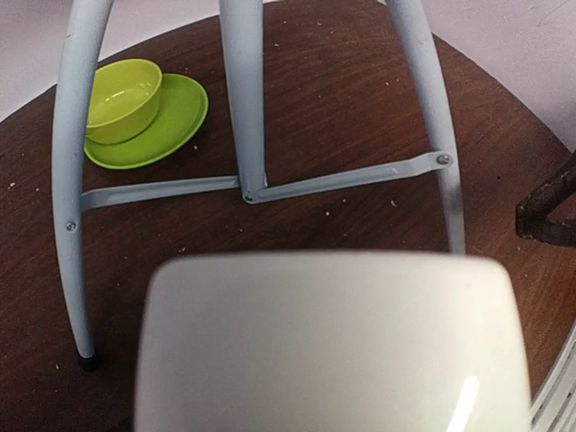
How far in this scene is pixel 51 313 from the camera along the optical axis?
0.673 feet

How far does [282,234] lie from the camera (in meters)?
0.259

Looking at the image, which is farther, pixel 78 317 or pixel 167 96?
pixel 167 96

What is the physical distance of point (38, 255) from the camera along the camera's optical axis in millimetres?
227

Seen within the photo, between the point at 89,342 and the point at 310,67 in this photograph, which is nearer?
the point at 89,342

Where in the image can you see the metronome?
(323, 342)

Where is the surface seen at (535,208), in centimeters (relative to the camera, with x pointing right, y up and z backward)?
(9.9, 0.7, -9.9)

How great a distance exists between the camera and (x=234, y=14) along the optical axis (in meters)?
0.103

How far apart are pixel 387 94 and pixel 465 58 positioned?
259mm

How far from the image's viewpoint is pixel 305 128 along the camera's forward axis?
0.317 meters

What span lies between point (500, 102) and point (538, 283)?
1.018ft

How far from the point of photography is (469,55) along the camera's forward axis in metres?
0.487

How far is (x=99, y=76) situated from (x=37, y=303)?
25.5 centimetres

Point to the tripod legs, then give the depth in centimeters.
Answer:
(243,99), 14.7 centimeters

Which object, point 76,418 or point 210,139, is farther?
point 210,139

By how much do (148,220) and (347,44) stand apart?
0.387 metres

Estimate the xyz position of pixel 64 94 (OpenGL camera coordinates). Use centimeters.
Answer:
(-7.5, 4.3, -7.3)

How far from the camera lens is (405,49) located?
0.101 m

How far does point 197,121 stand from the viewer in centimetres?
28.9
